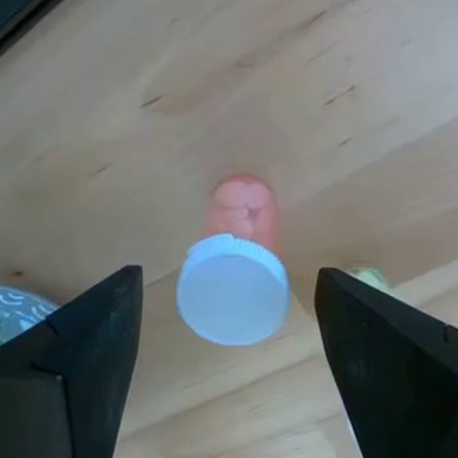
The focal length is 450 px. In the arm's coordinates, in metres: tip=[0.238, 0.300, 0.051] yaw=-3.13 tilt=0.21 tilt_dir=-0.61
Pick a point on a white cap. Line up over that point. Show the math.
White cap: pixel (234, 278)
Spot straight below the gripper: (232, 290)
Error right in the picture ≈ 0.001 m
Error up in the picture ≈ 0.007 m
Picture right, in the arm's axes = (cos(yaw), sin(yaw)) = (cos(-3.13), sin(-3.13)) = (-1.000, -0.012)
Picture up, in the arm's axes = (-sin(yaw), cos(yaw)) = (0.012, -1.000)
Move = error right × picture right + error up × picture up = 0.001 × (-1.000, -0.012) + 0.007 × (0.012, -1.000) = (-0.001, -0.007) m
Target = tip + move = (0.238, 0.300) + (-0.001, -0.007) = (0.237, 0.293) m
Distance to move = √((-0.001)² + (-0.007)²) = 0.007 m
Lined up before the move (within 0.02 m)? 0.007 < 0.02, so yes
